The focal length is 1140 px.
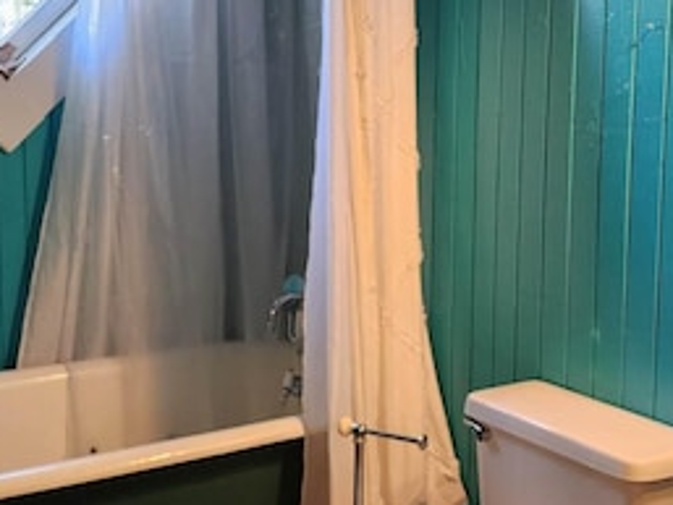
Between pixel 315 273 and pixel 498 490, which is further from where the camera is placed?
pixel 315 273

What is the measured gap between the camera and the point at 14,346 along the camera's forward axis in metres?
3.23

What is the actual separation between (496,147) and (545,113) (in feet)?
0.64

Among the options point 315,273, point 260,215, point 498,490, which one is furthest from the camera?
point 260,215

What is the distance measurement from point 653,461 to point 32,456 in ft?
5.84

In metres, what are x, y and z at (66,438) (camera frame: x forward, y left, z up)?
(3.15, 0.72, -0.50)

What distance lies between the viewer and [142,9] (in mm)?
3057

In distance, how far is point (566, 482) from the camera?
2139 millimetres

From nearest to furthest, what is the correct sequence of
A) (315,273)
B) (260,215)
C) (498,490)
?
(498,490) < (315,273) < (260,215)

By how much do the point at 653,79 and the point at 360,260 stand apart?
32.5 inches

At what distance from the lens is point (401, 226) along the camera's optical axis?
2.71 meters

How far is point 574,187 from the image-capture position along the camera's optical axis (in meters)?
2.40

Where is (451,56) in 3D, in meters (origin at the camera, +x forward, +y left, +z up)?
(2.75, -0.28, 0.48)

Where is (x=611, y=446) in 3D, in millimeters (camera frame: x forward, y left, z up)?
(2067, -502, -351)

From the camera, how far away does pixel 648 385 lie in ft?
7.40

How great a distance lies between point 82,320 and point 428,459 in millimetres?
1057

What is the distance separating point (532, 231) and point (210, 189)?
1.05 metres

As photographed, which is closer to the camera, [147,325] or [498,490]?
[498,490]

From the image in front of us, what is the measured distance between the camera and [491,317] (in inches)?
106

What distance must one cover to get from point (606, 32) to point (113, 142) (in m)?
1.41

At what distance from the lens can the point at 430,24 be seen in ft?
9.23

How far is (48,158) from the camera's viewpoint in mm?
3188
